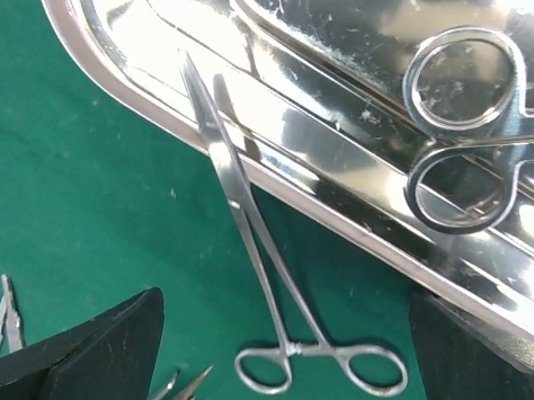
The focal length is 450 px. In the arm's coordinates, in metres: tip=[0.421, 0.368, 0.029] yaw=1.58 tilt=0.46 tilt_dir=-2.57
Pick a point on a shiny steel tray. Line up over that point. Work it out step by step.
Shiny steel tray: pixel (334, 145)
Going straight down, the gripper lands at: (293, 281)
Gap right in the image ≈ 0.012 m
Gap up in the image ≈ 0.050 m
Image right, in the arm's axes = (cos(yaw), sin(yaw)) = (cos(1.58), sin(1.58)) = (-0.009, 1.000)
Image up, in the arm's axes = (-sin(yaw), cos(yaw)) = (-1.000, -0.009)
Move = gap right · image right + gap up · image up = 0.012 · (-0.009, 1.000) + 0.050 · (-1.000, -0.009) = (-0.050, 0.012) m
Target = tip + move = (0.421, 0.368) + (-0.050, 0.012) = (0.371, 0.380) m
Length of the move = √((-0.050)² + 0.012²) = 0.051 m
Lined up to begin with (within 0.02 m)? 0.051 ≥ 0.02, so no
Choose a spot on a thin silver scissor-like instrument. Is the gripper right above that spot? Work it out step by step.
Thin silver scissor-like instrument: pixel (221, 151)
Going straight down, the gripper lands at: (293, 281)
Gap right in the image ≈ -0.023 m
Gap up in the image ≈ 0.046 m
Image right, in the arm's axes = (cos(yaw), sin(yaw)) = (cos(1.58), sin(1.58)) = (-0.009, 1.000)
Image up, in the arm's axes = (-sin(yaw), cos(yaw)) = (-1.000, -0.009)
Move = gap right · image right + gap up · image up = -0.023 · (-0.009, 1.000) + 0.046 · (-1.000, -0.009) = (-0.046, -0.023) m
Target = tip + move = (0.421, 0.368) + (-0.046, -0.023) = (0.375, 0.345) m
Length of the move = √((-0.046)² + (-0.023)²) = 0.051 m
Lined up (within 0.02 m)? 0.051 ≥ 0.02, so no
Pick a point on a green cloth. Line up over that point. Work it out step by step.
Green cloth: pixel (53, 188)
Going straight down, the gripper lands at: (293, 281)
Gap right in the image ≈ -0.094 m
Gap up in the image ≈ 0.026 m
Image right, in the arm's axes = (cos(yaw), sin(yaw)) = (cos(1.58), sin(1.58)) = (-0.009, 1.000)
Image up, in the arm's axes = (-sin(yaw), cos(yaw)) = (-1.000, -0.009)
Move = gap right · image right + gap up · image up = -0.094 · (-0.009, 1.000) + 0.026 · (-1.000, -0.009) = (-0.025, -0.094) m
Target = tip + move = (0.421, 0.368) + (-0.025, -0.094) = (0.396, 0.274) m
Length of the move = √((-0.025)² + (-0.094)²) = 0.097 m
Lined up to begin with (within 0.02 m)? 0.097 ≥ 0.02, so no
